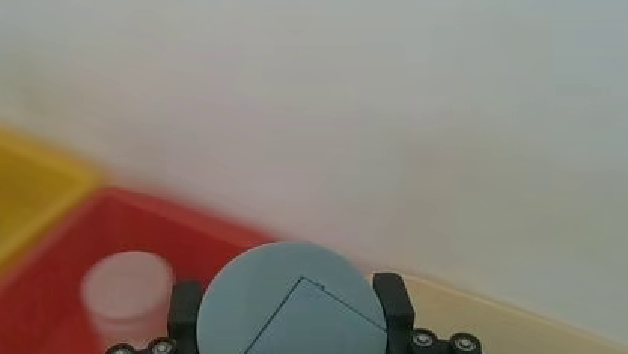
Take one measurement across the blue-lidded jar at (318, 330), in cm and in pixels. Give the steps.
Real size ~ 4.6 cm
Endpoints: (196, 335), (385, 328)
Size in the image = sqrt((385 - 196)**2 + (335 - 328)**2) = 189 px
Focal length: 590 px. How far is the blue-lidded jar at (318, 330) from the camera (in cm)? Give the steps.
Distance from the camera = focal length * real size / size in the image = 590 * 4.6 / 189 = 14.4 cm
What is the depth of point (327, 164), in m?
0.352
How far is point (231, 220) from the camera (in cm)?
42.4
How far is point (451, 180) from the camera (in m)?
0.308
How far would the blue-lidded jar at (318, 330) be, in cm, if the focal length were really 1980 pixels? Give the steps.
Distance from the camera = focal length * real size / size in the image = 1980 * 4.6 / 189 = 48.2 cm
